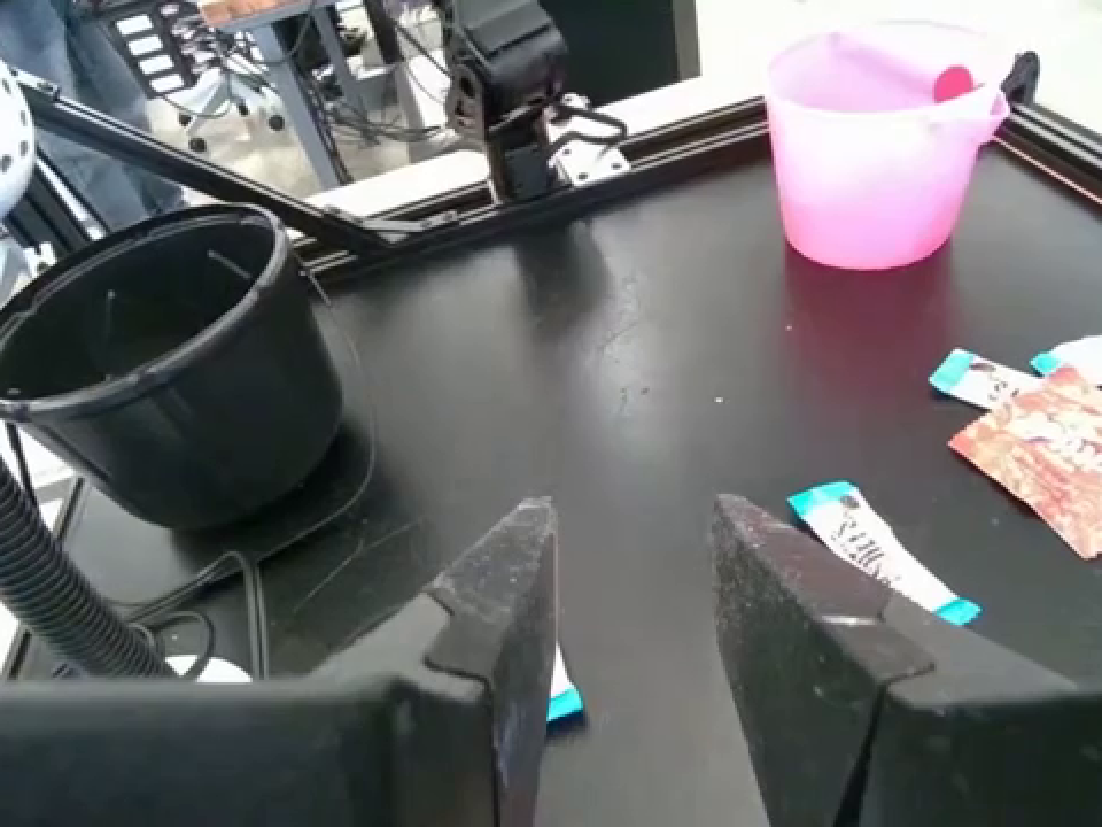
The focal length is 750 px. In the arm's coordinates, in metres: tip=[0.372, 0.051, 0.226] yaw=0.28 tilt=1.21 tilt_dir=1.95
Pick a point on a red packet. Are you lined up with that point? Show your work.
Red packet: pixel (1087, 462)
Where the gripper would land if lowered straight down: below the picture
Error right in the picture ≈ 0.191 m
Error up in the picture ≈ 0.175 m
Picture right, in the arm's axes = (cos(yaw), sin(yaw)) = (cos(0.28), sin(0.28)) = (0.961, 0.276)
Picture up, in the arm's axes = (-sin(yaw), cos(yaw)) = (-0.276, 0.961)
Move = error right × picture right + error up × picture up = 0.191 × (0.961, 0.276) + 0.175 × (-0.276, 0.961) = (0.135, 0.221) m
Goal = tip + move = (0.372, 0.051) + (0.135, 0.221) = (0.507, 0.272) m
Distance to move = √(0.135² + 0.221²) = 0.259 m
Lined up (within 0.02 m)? 0.259 ≥ 0.02, so no
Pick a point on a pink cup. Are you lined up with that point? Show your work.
Pink cup: pixel (878, 145)
Where the gripper would land if lowered straight down: below the picture
Error right in the picture ≈ 0.144 m
Error up in the picture ≈ 0.351 m
Picture right, in the arm's axes = (cos(yaw), sin(yaw)) = (cos(0.28), sin(0.28)) = (0.961, 0.276)
Picture up, in the arm's axes = (-sin(yaw), cos(yaw)) = (-0.276, 0.961)
Move = error right × picture right + error up × picture up = 0.144 × (0.961, 0.276) + 0.351 × (-0.276, 0.961) = (0.042, 0.377) m
Goal = tip + move = (0.372, 0.051) + (0.042, 0.377) = (0.414, 0.428) m
Distance to move = √(0.042² + 0.377²) = 0.379 m
Lined up (within 0.02 m)? 0.379 ≥ 0.02, so no
